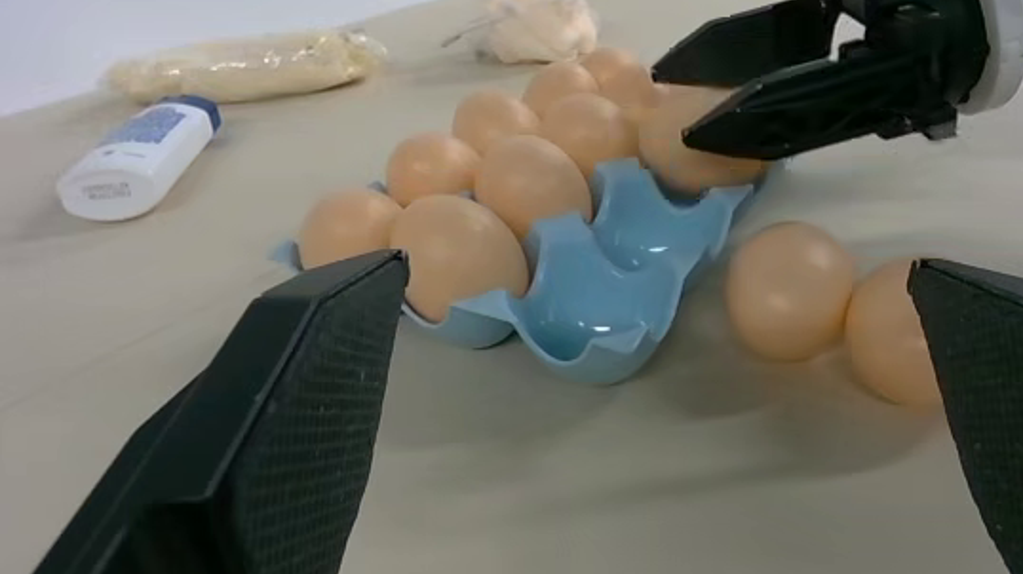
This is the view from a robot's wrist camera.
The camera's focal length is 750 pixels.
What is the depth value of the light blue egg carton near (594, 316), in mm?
around 228 mm

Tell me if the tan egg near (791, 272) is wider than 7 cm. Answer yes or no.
no

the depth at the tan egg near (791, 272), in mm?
around 218 mm

